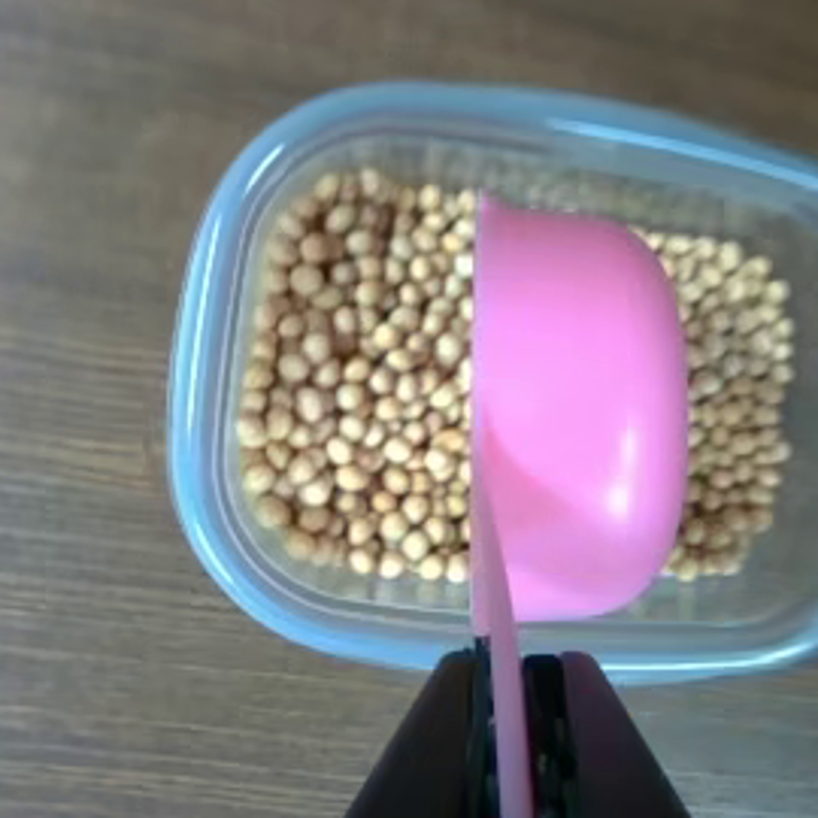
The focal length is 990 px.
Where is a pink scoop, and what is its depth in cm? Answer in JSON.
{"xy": [580, 416], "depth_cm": 14.0}
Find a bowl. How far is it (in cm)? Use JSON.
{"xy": [586, 156], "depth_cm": 21.5}
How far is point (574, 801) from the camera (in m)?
0.07
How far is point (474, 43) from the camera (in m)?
0.28
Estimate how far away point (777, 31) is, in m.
0.30
